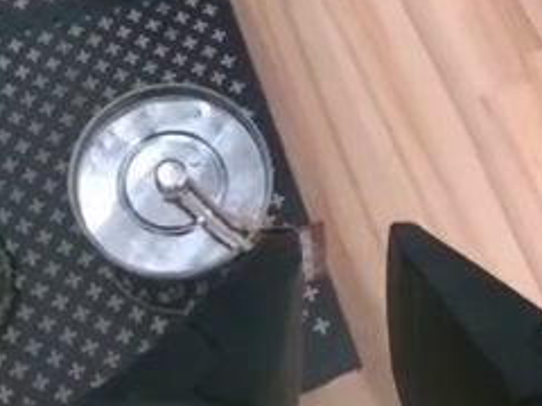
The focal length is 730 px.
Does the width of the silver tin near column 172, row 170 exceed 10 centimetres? No.
